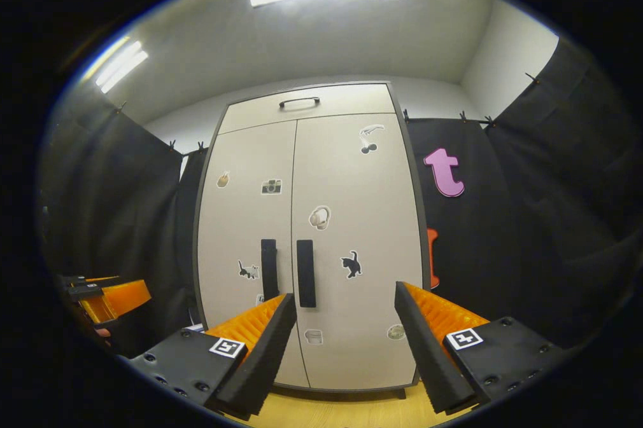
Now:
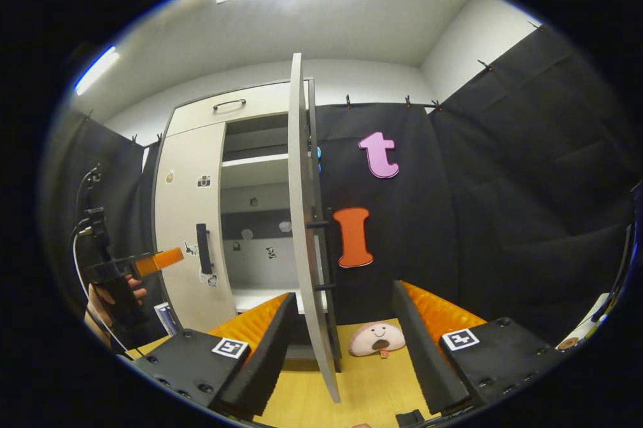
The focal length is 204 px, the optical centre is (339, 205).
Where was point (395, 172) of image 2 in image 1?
[461, 190]
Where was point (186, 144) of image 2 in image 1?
[245, 143]
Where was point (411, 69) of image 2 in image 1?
[453, 86]
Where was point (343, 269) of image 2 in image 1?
hidden
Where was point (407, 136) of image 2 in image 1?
[467, 153]
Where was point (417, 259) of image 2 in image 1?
[482, 280]
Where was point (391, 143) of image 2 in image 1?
[455, 160]
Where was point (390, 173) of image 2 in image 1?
[456, 192]
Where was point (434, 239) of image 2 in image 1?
[498, 259]
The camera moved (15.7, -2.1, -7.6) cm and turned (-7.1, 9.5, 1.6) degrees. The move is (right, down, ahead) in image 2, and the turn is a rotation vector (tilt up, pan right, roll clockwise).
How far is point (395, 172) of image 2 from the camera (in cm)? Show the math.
Same point in image 1: (461, 190)
Lens distortion: too large to triangulate
Depth by eye ≈ 104.2 cm
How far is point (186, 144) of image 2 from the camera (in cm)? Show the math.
Same point in image 1: (245, 143)
Lens distortion: too large to triangulate
Depth by eye ≈ 50.2 cm
